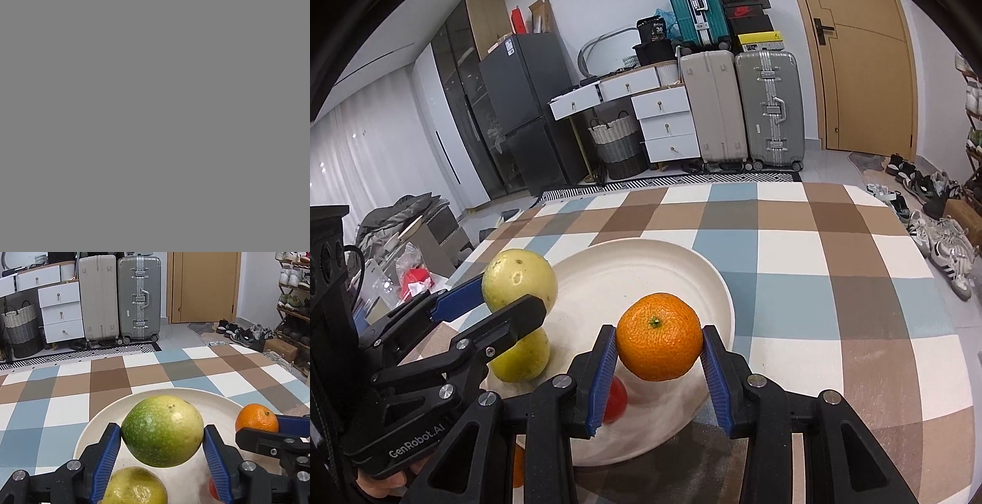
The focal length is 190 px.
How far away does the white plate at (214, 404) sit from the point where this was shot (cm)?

About 23.8 cm.

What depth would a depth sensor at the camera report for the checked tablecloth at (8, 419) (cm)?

About 23.0 cm.

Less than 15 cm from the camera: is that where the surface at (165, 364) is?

No.

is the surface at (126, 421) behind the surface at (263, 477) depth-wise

Yes.

